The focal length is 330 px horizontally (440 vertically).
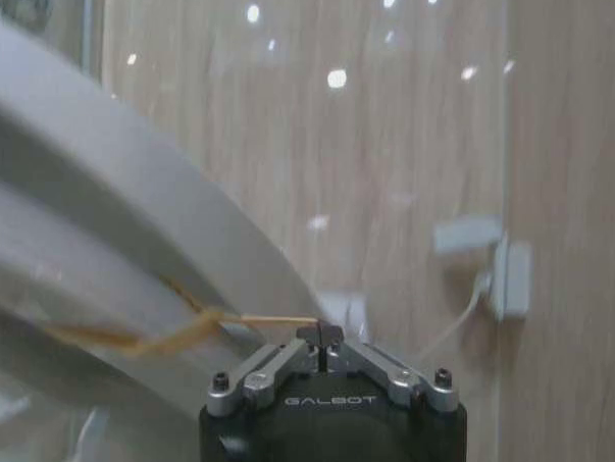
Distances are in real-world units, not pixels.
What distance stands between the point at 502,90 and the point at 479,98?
37 millimetres

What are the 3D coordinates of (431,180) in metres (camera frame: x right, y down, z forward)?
(0.222, -0.069, 0.590)

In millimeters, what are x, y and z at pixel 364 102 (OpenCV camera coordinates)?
(107, -181, 622)

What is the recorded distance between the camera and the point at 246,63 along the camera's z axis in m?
0.68

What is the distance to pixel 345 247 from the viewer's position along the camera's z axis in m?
0.63

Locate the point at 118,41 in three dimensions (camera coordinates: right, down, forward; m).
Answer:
(-0.436, -0.328, 0.763)

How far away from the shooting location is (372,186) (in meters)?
0.61

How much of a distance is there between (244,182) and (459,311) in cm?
44.5

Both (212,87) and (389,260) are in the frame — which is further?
(212,87)

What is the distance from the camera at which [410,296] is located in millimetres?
595

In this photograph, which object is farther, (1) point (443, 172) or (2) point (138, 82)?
(2) point (138, 82)

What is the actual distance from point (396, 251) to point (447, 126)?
0.19m

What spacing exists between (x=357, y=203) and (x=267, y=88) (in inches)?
9.94

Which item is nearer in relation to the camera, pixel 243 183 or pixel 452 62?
pixel 452 62

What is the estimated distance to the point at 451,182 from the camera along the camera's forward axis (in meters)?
0.58

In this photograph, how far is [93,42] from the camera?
2.574 feet

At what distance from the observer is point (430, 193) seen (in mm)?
590

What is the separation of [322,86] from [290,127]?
0.09 m

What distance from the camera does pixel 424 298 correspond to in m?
0.59

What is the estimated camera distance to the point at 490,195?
0.56 meters

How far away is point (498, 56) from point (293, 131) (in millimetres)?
376
